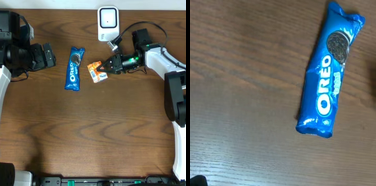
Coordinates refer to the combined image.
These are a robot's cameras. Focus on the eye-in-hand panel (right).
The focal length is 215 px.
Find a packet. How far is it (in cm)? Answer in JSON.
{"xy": [330, 68], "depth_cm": 30.8}
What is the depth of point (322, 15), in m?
0.331
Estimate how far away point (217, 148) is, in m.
0.304
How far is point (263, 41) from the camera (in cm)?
30.9
